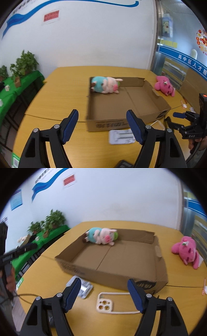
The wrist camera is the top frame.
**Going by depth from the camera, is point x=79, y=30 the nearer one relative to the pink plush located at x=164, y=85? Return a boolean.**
False

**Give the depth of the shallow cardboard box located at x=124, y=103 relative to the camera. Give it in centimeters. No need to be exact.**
44 cm

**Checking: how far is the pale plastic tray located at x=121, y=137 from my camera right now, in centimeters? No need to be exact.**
26 cm

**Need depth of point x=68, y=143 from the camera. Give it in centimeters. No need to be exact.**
24 cm

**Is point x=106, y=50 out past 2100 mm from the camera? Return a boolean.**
False

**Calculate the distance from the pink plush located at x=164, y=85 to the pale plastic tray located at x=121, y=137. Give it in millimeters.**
571 mm

